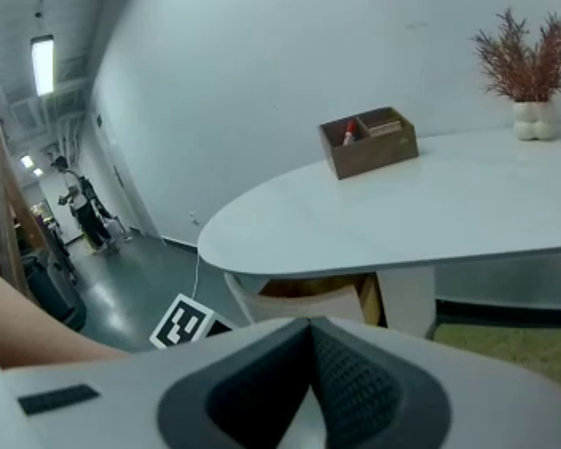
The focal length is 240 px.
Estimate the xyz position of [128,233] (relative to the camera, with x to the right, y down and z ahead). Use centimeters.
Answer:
(-292.2, 21.4, 430.9)

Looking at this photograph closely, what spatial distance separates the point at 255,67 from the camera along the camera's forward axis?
877 mm

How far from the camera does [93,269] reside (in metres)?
3.099

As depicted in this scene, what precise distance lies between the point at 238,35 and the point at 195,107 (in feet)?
1.793

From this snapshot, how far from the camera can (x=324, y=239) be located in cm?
31.3

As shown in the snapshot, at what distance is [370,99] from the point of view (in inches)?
26.10

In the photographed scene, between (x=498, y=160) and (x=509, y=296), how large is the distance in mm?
708

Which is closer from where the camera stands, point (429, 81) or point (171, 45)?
point (429, 81)

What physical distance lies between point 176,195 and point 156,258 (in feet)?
3.390

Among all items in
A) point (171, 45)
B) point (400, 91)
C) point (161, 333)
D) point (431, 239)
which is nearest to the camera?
point (431, 239)

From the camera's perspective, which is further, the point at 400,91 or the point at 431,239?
the point at 400,91

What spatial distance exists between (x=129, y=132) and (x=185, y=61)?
4.892 ft

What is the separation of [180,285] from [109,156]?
8.936 feet

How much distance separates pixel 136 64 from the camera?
1.528m

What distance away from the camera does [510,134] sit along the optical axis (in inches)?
15.72

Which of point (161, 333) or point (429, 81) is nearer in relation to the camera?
point (161, 333)

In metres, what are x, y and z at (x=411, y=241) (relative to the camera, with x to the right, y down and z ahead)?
(0.142, 0.021, 0.238)

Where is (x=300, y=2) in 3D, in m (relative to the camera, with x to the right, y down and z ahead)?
(0.048, -0.749, 0.615)

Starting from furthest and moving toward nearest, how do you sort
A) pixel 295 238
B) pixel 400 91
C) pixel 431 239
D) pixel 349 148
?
pixel 400 91 → pixel 349 148 → pixel 295 238 → pixel 431 239

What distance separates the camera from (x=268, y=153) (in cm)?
108.0

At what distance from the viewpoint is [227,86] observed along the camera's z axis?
103.2cm

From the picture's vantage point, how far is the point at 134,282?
230.2 centimetres

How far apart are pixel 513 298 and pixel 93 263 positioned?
4.683 metres
